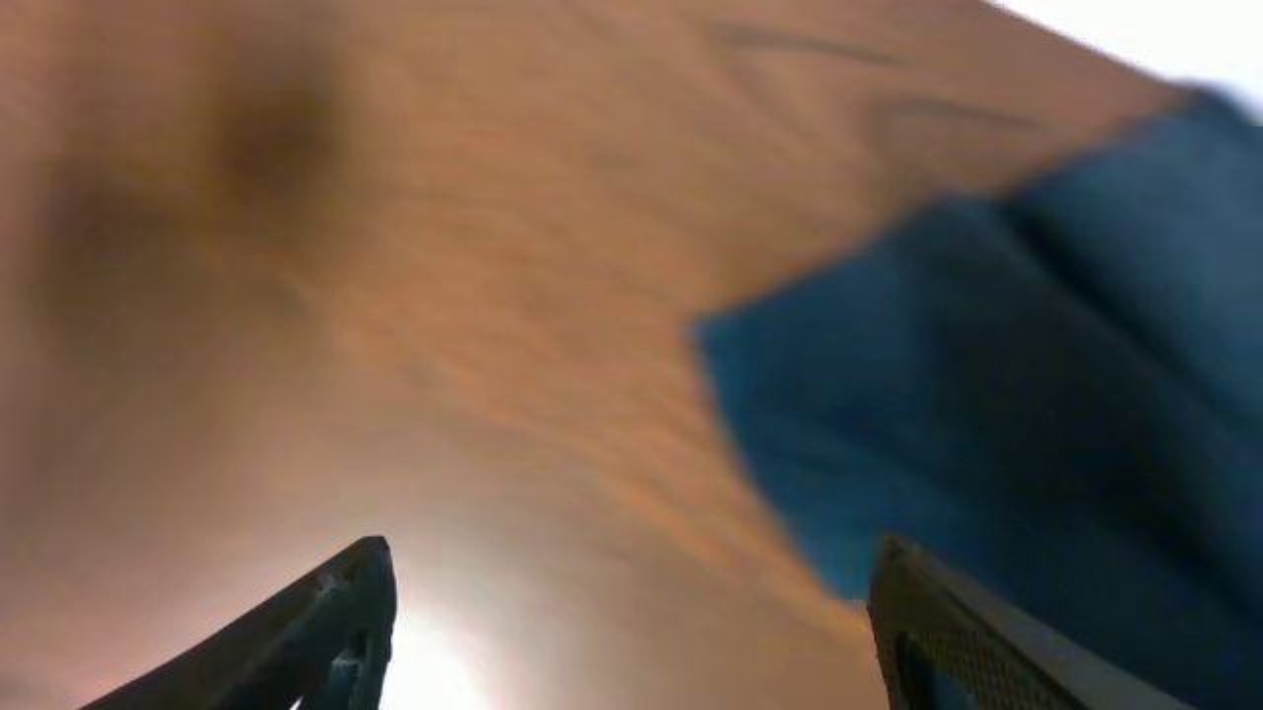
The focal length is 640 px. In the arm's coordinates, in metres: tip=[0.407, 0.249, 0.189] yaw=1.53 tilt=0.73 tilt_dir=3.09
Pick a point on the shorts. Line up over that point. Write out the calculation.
Shorts: pixel (1027, 395)
Going straight down, the gripper lands at: (624, 563)
Gap right in the image ≈ 0.193 m
Gap up in the image ≈ 0.077 m
Image right, in the arm's axes = (cos(yaw), sin(yaw)) = (cos(1.53), sin(1.53)) = (0.041, 0.999)
Image up, in the arm's axes = (-sin(yaw), cos(yaw)) = (-0.999, 0.041)
Move = gap right · image right + gap up · image up = 0.193 · (0.041, 0.999) + 0.077 · (-0.999, 0.041) = (-0.069, 0.196) m
Goal = tip + move = (0.407, 0.249) + (-0.069, 0.196) = (0.338, 0.445) m
Length of the move = √((-0.069)² + 0.196²) = 0.208 m
Lined up before the move (within 0.02 m)? 0.208 ≥ 0.02, so no
